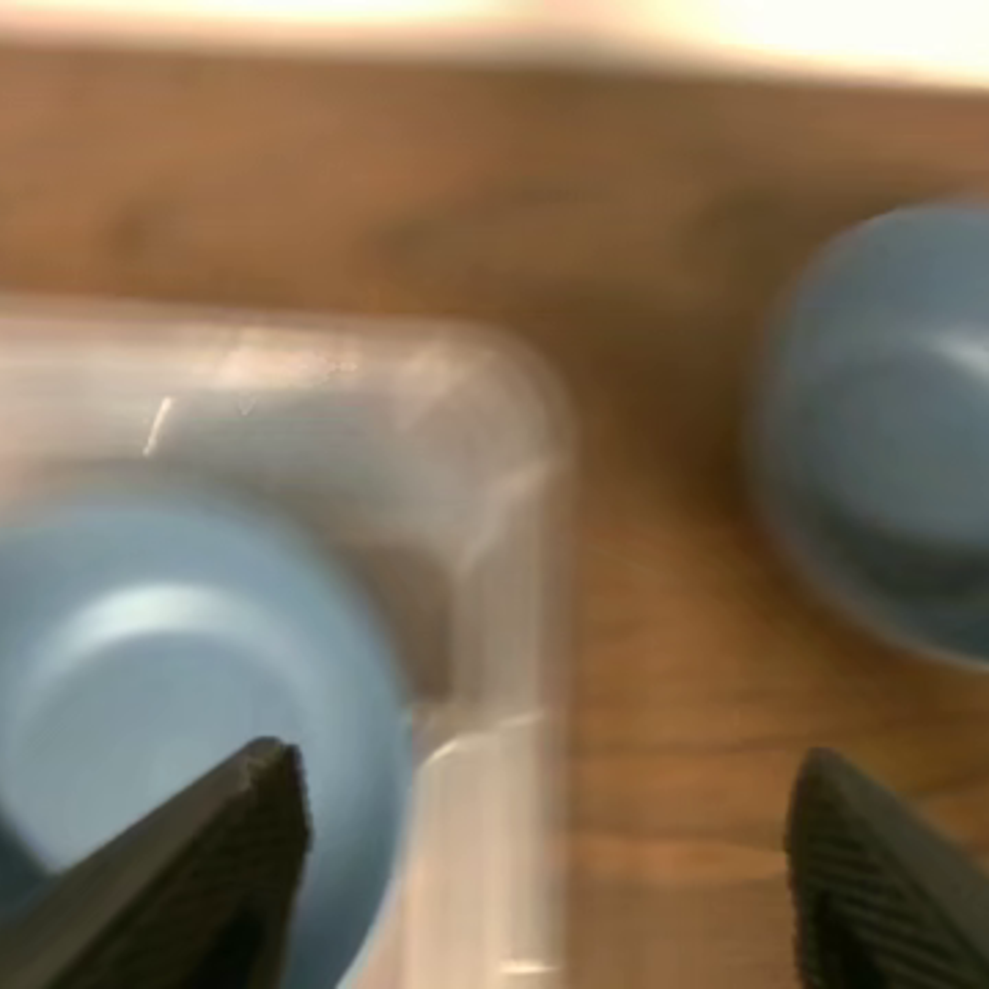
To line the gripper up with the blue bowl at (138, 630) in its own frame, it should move 5.7 inches to the left and 4.2 inches down.
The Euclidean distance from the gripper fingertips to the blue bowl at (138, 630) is 10.5 inches.
